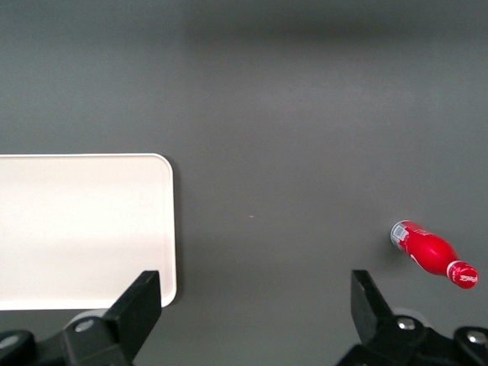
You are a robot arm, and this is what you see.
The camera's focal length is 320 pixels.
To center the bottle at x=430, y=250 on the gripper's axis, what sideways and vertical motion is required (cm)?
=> 22.3 cm to the right, then 9.9 cm down
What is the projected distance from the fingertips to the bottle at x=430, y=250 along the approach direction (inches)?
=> approximately 10.8 in
